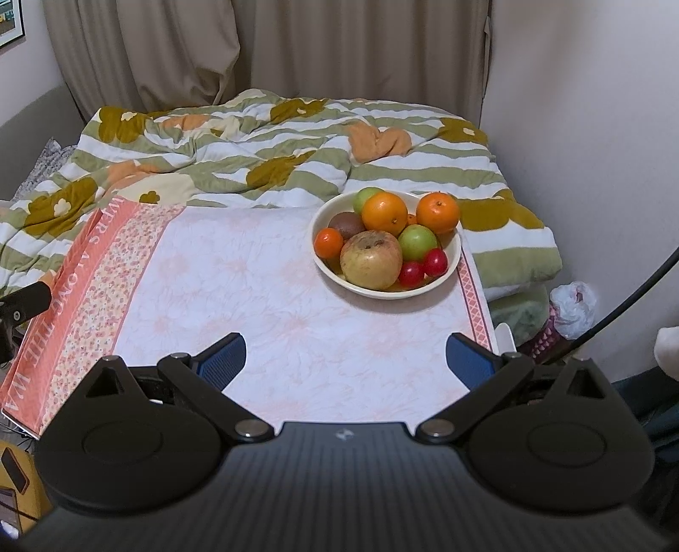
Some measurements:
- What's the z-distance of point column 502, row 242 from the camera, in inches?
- 23.1in
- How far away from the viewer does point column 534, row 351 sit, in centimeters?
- 74.7cm
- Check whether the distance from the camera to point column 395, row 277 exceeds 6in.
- yes
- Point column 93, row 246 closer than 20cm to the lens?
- no
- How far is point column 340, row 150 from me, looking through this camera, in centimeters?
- 89.0cm
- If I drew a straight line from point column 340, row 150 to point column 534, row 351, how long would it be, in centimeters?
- 80.4cm
